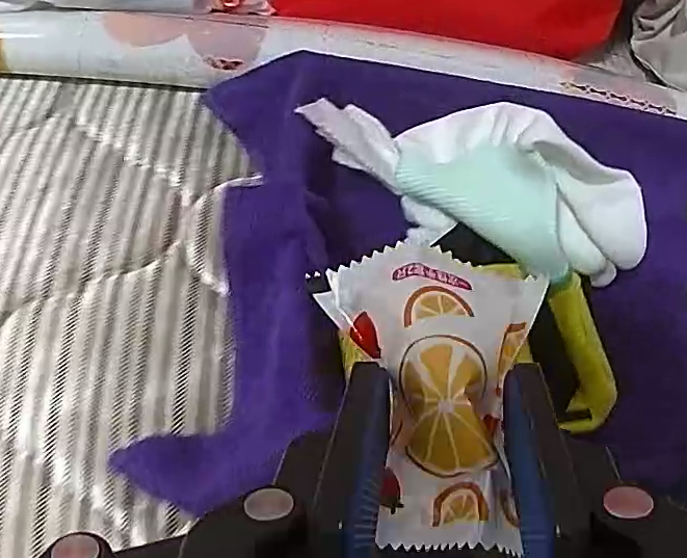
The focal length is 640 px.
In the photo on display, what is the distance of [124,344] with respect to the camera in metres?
0.239

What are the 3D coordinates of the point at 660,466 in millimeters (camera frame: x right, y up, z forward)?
(114, -72, 208)

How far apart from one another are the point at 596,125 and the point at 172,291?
0.775 feet

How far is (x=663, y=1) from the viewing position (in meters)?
0.364

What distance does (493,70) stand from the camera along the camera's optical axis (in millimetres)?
318

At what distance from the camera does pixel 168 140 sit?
298 mm

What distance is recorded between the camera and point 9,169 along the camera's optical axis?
271 millimetres

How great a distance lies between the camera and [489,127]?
24.3 cm

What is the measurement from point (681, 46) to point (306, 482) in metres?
0.415

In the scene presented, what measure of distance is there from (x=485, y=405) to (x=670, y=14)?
0.385 meters

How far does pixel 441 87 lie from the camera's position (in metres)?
0.306

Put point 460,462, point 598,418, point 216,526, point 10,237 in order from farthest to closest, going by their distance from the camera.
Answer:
point 10,237, point 598,418, point 460,462, point 216,526

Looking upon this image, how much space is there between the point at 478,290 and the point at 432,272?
0.011 m

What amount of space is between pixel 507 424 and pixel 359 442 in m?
0.029

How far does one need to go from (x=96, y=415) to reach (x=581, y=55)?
0.386m

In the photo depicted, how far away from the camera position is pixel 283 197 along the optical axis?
23.3 centimetres

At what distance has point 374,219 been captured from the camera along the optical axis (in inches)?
11.23

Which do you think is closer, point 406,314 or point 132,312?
point 406,314

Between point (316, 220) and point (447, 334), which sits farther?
point (316, 220)

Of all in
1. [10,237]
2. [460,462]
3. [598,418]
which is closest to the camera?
[460,462]

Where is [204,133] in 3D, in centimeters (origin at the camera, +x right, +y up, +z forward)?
(-7.0, 7.0, 30.5)

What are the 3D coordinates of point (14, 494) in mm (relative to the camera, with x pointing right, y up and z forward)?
(-119, -78, 198)
